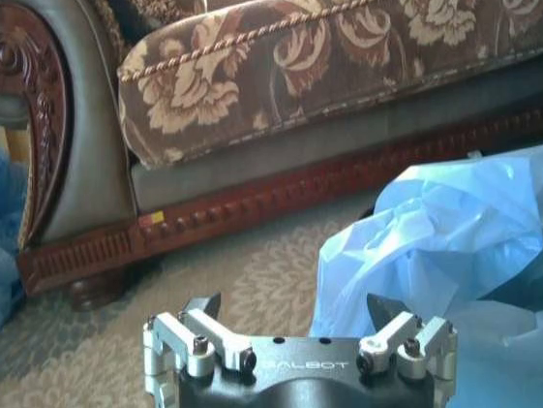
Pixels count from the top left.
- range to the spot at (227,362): 13 cm
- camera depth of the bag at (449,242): 22 cm
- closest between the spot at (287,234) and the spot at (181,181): The spot at (181,181)
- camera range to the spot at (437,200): 24 cm
